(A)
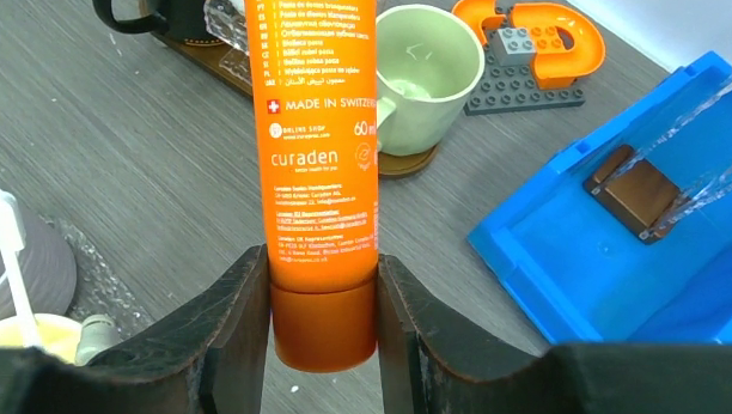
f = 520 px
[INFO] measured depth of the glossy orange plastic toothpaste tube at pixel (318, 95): 118 mm.
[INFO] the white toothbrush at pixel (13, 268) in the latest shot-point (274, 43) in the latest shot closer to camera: Point (274, 43) in the latest shot.
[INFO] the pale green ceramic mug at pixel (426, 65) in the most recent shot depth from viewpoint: 422 mm.
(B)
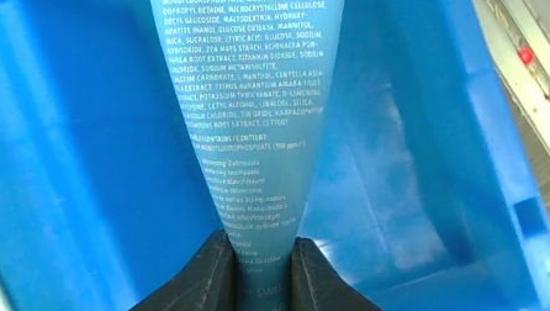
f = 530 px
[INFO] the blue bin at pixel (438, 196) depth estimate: 277 mm.
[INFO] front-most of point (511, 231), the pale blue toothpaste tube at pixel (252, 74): The pale blue toothpaste tube at pixel (252, 74).
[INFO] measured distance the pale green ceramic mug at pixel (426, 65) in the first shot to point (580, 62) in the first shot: 195 mm.
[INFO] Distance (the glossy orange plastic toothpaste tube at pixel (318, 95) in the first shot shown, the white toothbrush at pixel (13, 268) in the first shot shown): 223 mm.
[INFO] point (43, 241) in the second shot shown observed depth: 311 mm.
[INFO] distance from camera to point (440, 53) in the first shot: 408 mm.
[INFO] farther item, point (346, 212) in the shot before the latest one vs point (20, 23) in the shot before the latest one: Point (20, 23) in the shot before the latest one.
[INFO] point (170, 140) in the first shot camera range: 427 mm.
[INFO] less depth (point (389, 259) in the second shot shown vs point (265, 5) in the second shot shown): Point (265, 5) in the second shot shown.
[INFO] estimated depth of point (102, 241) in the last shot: 189 mm.
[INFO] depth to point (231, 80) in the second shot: 111 mm.
